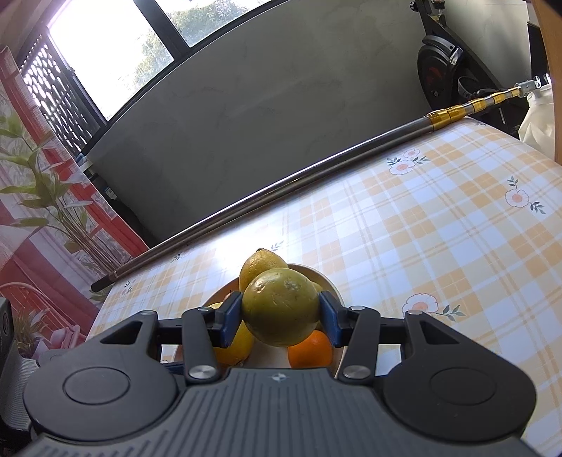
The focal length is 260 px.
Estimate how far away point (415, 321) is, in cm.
7.9
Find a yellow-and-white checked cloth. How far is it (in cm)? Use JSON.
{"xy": [448, 226], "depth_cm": 22.8}
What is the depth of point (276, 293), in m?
0.120
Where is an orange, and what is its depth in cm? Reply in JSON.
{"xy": [313, 353], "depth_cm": 16.4}
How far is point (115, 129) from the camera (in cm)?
132.4
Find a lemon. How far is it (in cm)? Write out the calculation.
Pixel: (262, 259)
Edges: (238, 277), (278, 255)
Size in pixels = √((278 − 238)² + (277 − 255)²) = 46 px
Actual size ≈ 4.1 cm
Distance from the camera = focal length × actual size / size in pixels = 260 × 4.1 / 46 = 23.2 cm
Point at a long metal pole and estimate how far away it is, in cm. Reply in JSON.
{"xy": [439, 118], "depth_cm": 35.4}
